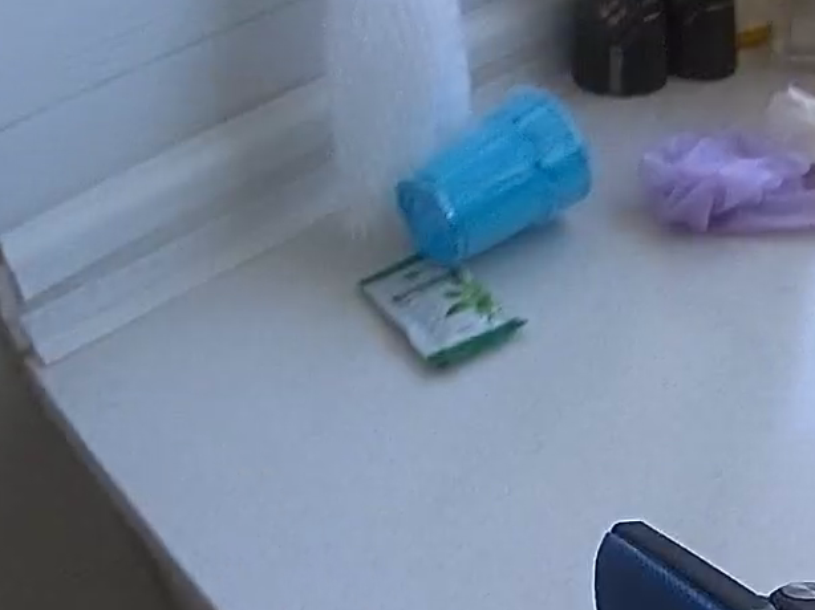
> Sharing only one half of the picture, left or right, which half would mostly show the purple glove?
Right
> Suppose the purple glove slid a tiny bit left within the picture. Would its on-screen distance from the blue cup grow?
No
